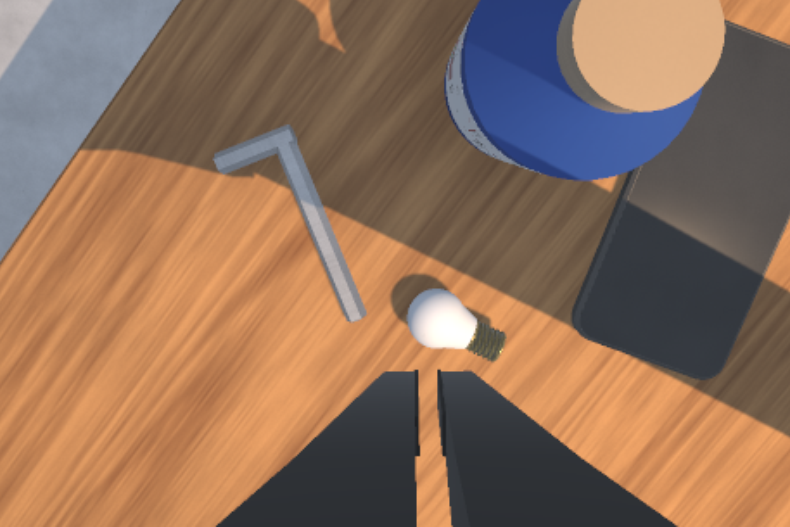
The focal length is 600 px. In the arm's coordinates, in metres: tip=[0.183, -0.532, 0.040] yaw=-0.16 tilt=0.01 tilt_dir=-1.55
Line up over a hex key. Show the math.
Hex key: at (306, 203)
Spot straight below the gripper: (418, 259)
Offset right in the picture ~ -0.047 m
Offset up in the picture ~ 0.027 m
Picture right, in the arm's axes = (cos(yaw), sin(yaw)) = (cos(-0.16), sin(-0.16)) = (0.987, -0.159)
Picture up, in the arm's axes = (-sin(yaw), cos(yaw)) = (0.159, 0.987)
Move = offset right * picture right + offset up * picture up = -0.047 * (0.987, -0.159) + 0.027 * (0.159, 0.987) = (-0.042, 0.034) m
New position = tip + move = (0.183, -0.532) + (-0.042, 0.034) = (0.141, -0.498) m
Distance to move = sqrt((-0.042)**2 + 0.034**2) = 0.054 m
Already lined up (within 0.02 m)? 0.054 >= 0.02, so no
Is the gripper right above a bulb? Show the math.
Bulb: at (452, 325)
Spot straight below the gripper: (418, 259)
Offset right in the picture ~ 0.013 m
Offset up in the picture ~ -0.021 m
Picture right, in the arm's axes = (cos(yaw), sin(yaw)) = (cos(-0.16), sin(-0.16)) = (0.987, -0.159)
Picture up, in the arm's axes = (-sin(yaw), cos(yaw)) = (0.159, 0.987)
Move = offset right * picture right + offset up * picture up = 0.013 * (0.987, -0.159) + (-0.021) * (0.159, 0.987) = (0.009, -0.023) m
New position = tip + move = (0.183, -0.532) + (0.009, -0.023) = (0.192, -0.555) m
Distance to move = sqrt(0.009**2 + (-0.023)**2) = 0.025 m
Lined up (within 0.02 m)? 0.025 >= 0.02, so no
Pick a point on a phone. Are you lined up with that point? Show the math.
Phone: at (711, 209)
Spot straight below the gripper: (418, 259)
Offset right in the picture ~ 0.123 m
Offset up in the picture ~ 0.023 m
Picture right, in the arm's axes = (cos(yaw), sin(yaw)) = (cos(-0.16), sin(-0.16)) = (0.987, -0.159)
Picture up, in the arm's axes = (-sin(yaw), cos(yaw)) = (0.159, 0.987)
Move = offset right * picture right + offset up * picture up = 0.123 * (0.987, -0.159) + 0.023 * (0.159, 0.987) = (0.125, 0.003) m
New position = tip + move = (0.183, -0.532) + (0.125, 0.003) = (0.308, -0.529) m
Distance to move = sqrt(0.125**2 + 0.003**2) = 0.125 m
Lined up (within 0.02 m)? 0.125 >= 0.02, so no
